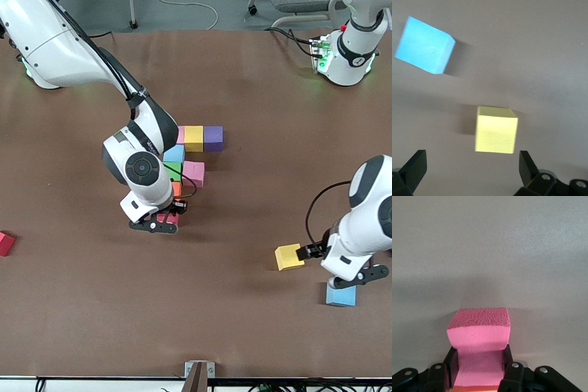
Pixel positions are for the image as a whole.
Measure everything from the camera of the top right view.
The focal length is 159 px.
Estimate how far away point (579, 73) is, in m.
0.29
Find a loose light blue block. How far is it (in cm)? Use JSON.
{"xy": [424, 44], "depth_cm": 22.0}
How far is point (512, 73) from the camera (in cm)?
29.1
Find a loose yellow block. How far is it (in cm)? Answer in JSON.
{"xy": [496, 130], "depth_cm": 24.5}
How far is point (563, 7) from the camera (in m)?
0.27
